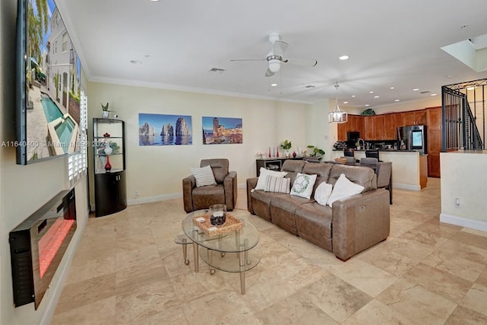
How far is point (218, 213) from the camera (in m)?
2.580
